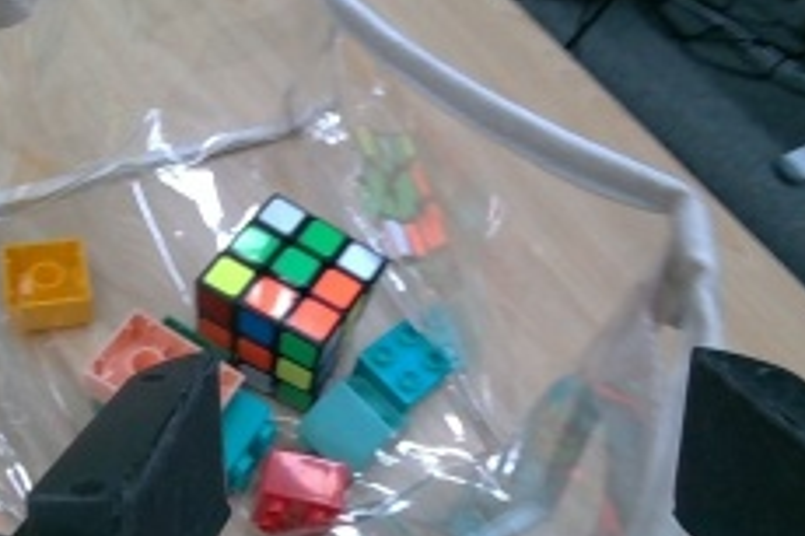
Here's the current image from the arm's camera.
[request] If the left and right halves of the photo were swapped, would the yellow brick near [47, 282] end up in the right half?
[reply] yes
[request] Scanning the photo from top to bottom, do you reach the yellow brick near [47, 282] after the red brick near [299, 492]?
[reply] no
